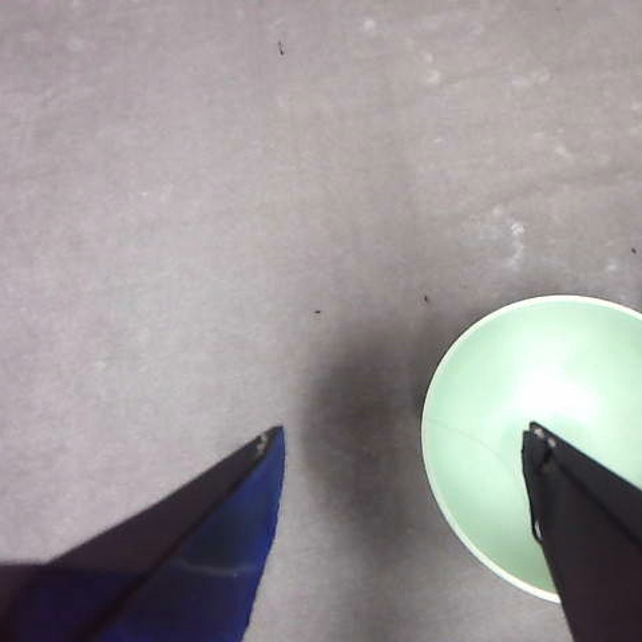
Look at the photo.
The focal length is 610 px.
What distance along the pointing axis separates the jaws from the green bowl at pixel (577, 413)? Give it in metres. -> 0.209
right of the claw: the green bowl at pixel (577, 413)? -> yes
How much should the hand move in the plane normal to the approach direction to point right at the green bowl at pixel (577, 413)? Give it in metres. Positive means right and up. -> 0.104, -0.109
